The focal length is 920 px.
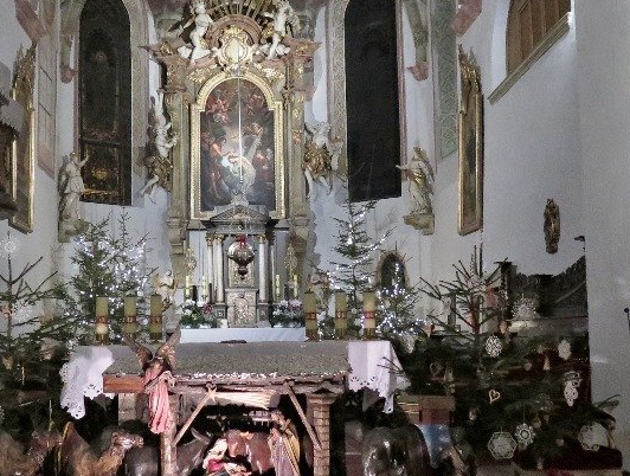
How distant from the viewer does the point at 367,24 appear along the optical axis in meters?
18.8

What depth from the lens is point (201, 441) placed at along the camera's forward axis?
19.9 feet

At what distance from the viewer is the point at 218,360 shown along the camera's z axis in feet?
19.6

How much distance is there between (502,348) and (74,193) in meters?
11.5

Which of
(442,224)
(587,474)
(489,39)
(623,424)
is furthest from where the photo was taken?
(442,224)

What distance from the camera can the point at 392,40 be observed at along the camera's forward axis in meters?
18.3

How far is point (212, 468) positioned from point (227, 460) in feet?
0.57

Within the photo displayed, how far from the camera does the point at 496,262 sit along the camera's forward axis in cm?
1279

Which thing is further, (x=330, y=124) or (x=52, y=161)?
(x=330, y=124)

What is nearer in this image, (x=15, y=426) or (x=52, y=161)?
(x=15, y=426)

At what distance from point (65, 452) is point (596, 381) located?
16.4 ft

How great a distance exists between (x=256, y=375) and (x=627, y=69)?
4.36 meters

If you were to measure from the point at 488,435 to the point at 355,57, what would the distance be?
14.3m

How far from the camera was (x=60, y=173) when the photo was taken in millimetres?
15825

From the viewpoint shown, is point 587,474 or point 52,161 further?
point 52,161

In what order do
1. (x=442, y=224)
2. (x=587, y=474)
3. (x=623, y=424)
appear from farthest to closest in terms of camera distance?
1. (x=442, y=224)
2. (x=623, y=424)
3. (x=587, y=474)

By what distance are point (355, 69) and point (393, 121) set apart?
1.69 m

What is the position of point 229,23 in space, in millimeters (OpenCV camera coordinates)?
(-1768, -4410, 18705)

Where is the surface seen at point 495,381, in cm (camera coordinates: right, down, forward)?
(110, 88, 572)

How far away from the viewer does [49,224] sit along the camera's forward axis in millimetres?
15052

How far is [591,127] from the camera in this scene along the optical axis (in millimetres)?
8817

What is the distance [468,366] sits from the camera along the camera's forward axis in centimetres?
595

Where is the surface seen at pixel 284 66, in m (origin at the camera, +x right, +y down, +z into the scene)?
(-0.63, -3.51, 18.81)
